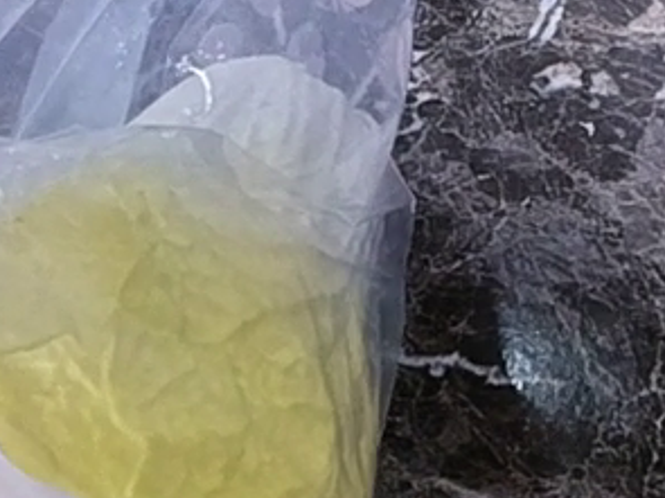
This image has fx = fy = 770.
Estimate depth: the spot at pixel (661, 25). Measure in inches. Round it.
9 inches, roughly.

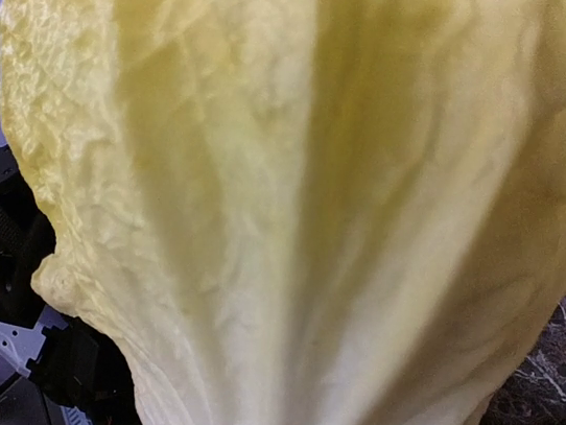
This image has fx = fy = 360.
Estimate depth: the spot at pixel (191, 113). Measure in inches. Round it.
2 inches, roughly.

